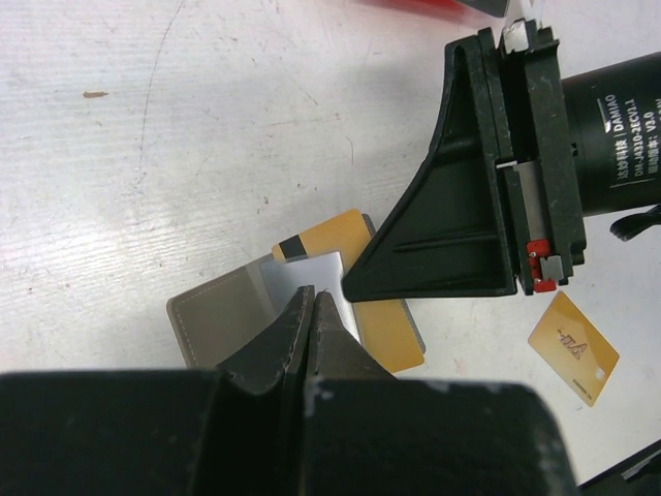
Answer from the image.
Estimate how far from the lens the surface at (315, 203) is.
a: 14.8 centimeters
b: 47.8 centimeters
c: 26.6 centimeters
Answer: c
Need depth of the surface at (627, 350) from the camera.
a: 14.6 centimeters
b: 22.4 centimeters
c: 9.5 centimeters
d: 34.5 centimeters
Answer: d
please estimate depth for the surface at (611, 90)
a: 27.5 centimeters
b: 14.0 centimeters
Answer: b
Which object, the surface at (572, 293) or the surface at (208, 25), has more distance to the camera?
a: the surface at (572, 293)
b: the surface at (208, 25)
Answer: a
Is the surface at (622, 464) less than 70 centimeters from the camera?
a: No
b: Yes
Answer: b
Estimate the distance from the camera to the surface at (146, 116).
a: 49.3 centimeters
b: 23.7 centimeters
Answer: b
